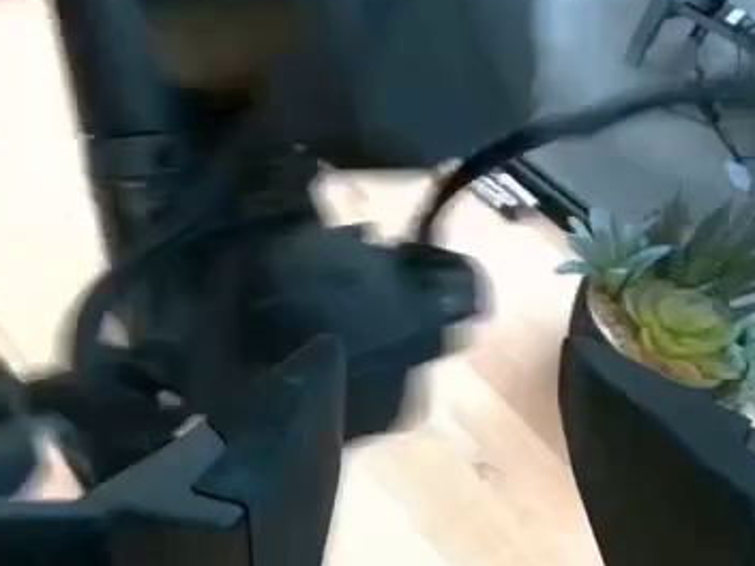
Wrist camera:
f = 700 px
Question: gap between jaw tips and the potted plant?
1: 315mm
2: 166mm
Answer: 1

